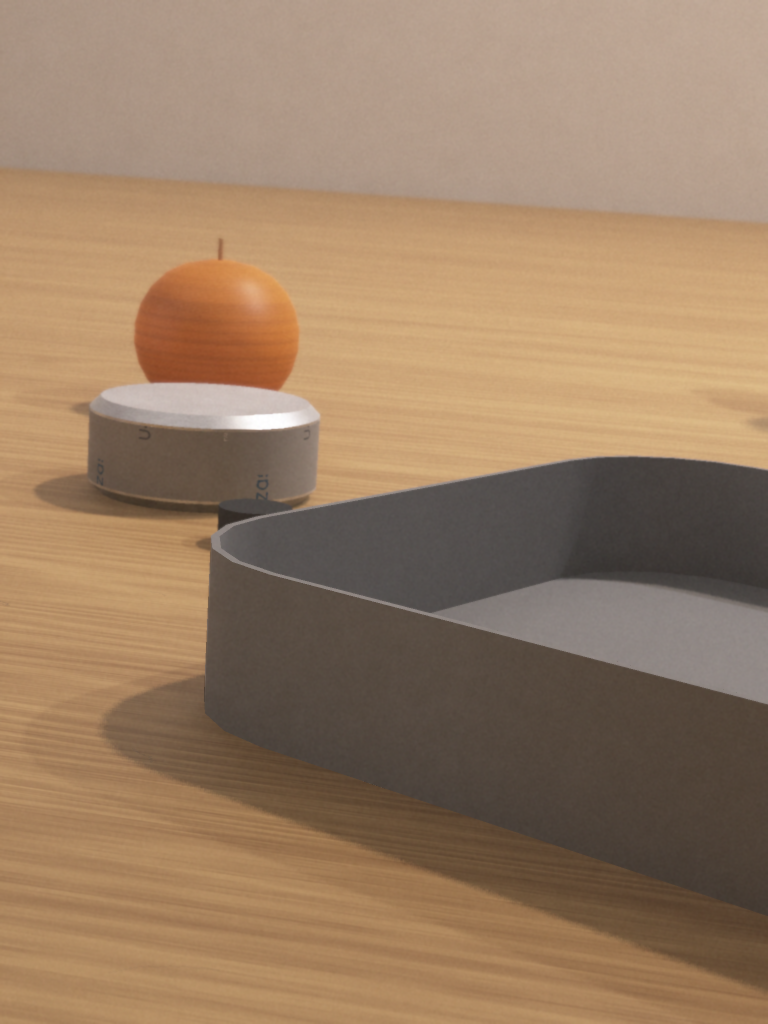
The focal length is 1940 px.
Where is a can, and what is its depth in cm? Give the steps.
Pixel: (201, 445)
Endpoints: (88, 443), (317, 452)
Size in pixels = √((317 - 88)² + (452 - 443)²) = 229 px
Real size ≈ 8.3 cm
Distance = focal length · real size / size in pixels = 1940 · 8.3 / 229 = 70.3 cm
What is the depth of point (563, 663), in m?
0.388
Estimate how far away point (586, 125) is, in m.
3.142
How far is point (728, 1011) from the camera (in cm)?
32.5
